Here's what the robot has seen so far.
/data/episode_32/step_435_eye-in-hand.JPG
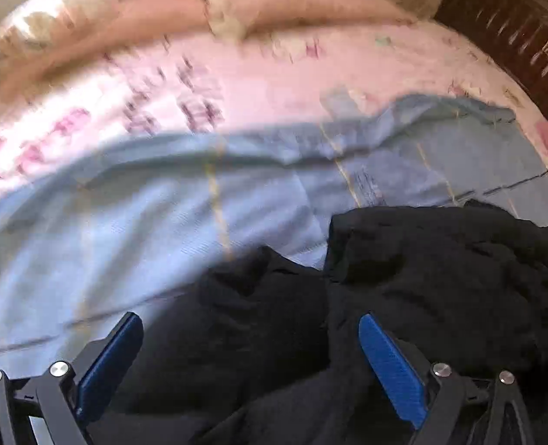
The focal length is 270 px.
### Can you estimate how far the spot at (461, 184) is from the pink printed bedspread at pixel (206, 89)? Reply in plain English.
The segment joining the pink printed bedspread at pixel (206, 89) and the spot at (461, 184) has a length of 41.5 cm.

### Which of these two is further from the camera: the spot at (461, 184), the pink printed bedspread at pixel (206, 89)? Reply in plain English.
Measured from the camera, the farther of the spot at (461, 184) and the pink printed bedspread at pixel (206, 89) is the pink printed bedspread at pixel (206, 89).

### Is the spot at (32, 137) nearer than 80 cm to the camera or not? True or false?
true

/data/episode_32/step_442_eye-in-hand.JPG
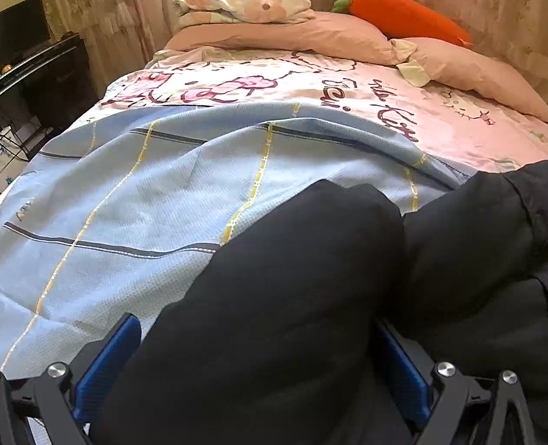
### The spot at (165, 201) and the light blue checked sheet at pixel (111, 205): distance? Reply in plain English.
The estimated distance from the light blue checked sheet at pixel (111, 205) to the spot at (165, 201) is 6.2 cm.

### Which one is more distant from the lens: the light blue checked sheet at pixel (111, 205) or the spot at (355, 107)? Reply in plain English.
Of the light blue checked sheet at pixel (111, 205) and the spot at (355, 107), the camera is farther from the spot at (355, 107).

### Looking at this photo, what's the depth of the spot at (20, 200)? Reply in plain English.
The spot at (20, 200) appears at a camera distance of 25.0 cm.

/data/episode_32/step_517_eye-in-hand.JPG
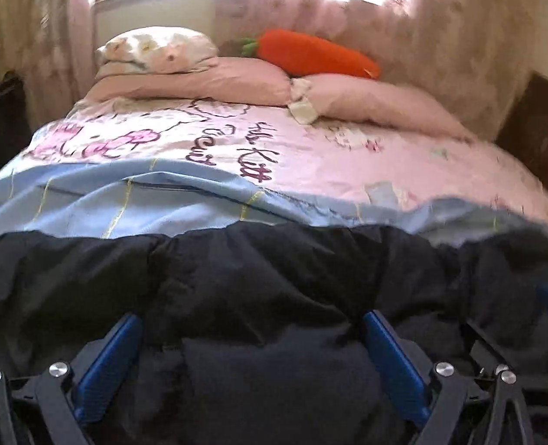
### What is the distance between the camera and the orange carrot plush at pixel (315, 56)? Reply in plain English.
By my estimate, the orange carrot plush at pixel (315, 56) is 81.2 cm from the camera.

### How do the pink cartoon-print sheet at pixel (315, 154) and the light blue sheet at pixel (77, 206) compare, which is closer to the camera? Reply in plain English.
Comparing how far the pink cartoon-print sheet at pixel (315, 154) and the light blue sheet at pixel (77, 206) are from the camera, the nearer is the light blue sheet.

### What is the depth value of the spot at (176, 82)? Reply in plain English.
Seen from the camera, the spot at (176, 82) lies at a depth of 66.2 cm.

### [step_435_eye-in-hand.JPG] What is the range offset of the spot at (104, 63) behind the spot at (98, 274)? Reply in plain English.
From the viewpoint, the spot at (104, 63) is farther than the spot at (98, 274) by approximately 23.2 cm.

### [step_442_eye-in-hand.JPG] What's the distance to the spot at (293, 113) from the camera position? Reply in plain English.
The distance from the camera to the spot at (293, 113) comes out to 29.2 cm.

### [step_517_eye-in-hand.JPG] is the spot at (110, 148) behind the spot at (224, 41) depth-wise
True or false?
false

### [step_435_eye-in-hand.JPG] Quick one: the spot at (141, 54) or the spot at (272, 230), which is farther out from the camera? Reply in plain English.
Of the spot at (272, 230) and the spot at (141, 54), the one farther from the camera is the spot at (141, 54).

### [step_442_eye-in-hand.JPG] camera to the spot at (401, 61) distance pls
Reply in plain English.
The depth of the spot at (401, 61) is 55.7 cm.

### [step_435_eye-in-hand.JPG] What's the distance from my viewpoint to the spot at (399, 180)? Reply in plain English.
The camera sees the spot at (399, 180) at a depth of 32.1 cm.

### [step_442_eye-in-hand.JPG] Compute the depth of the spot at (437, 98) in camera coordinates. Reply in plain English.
Seen from the camera, the spot at (437, 98) lies at a depth of 45.3 cm.

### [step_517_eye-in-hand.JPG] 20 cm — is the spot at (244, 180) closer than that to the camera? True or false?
false

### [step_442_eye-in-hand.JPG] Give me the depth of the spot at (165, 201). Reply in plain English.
The estimated depth of the spot at (165, 201) from the camera is 23.0 cm.

